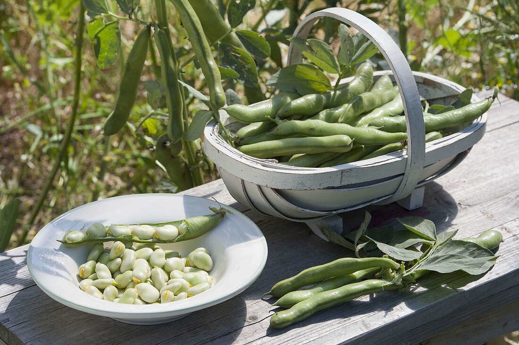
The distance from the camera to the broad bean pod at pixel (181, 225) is 82.4 cm.
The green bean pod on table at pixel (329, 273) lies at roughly 80.6 cm from the camera.
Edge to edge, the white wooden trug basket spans 19.4 cm.
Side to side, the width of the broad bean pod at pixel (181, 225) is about 1.9 cm.
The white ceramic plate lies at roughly 82.5 cm from the camera.
